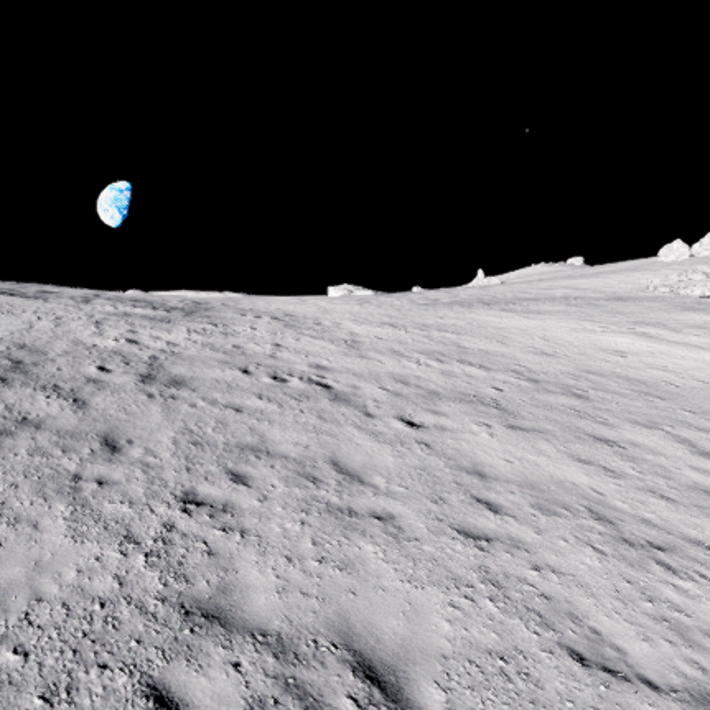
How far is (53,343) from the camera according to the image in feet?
50.4

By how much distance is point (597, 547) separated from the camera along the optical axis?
8102 millimetres

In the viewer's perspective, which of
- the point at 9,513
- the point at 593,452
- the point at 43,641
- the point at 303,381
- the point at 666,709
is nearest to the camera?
the point at 43,641

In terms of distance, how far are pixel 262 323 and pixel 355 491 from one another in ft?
50.9

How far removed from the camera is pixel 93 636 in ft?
16.2

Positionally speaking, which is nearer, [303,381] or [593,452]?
[593,452]

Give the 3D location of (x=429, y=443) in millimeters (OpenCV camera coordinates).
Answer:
(1450, 1794, 11018)

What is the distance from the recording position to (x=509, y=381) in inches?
639

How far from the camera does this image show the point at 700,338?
72.4 ft

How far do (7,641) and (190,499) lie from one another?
120 inches

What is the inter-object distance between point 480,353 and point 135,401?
12.5 meters

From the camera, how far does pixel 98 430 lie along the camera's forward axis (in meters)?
9.36

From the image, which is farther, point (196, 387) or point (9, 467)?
point (196, 387)

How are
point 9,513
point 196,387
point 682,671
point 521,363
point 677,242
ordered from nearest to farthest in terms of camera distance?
1. point 682,671
2. point 9,513
3. point 196,387
4. point 521,363
5. point 677,242

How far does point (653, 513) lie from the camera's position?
9418 mm

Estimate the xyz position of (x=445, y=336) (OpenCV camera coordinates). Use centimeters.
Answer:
(362, -77, 2214)

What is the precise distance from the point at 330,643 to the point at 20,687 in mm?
2789

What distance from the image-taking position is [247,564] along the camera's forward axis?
641cm

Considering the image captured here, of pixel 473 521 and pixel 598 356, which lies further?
pixel 598 356

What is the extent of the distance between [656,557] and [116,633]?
723cm

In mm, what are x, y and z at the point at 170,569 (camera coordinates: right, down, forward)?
(-2167, 2484, 6074)

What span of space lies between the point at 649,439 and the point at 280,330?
13534mm

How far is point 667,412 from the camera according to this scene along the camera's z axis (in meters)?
14.5
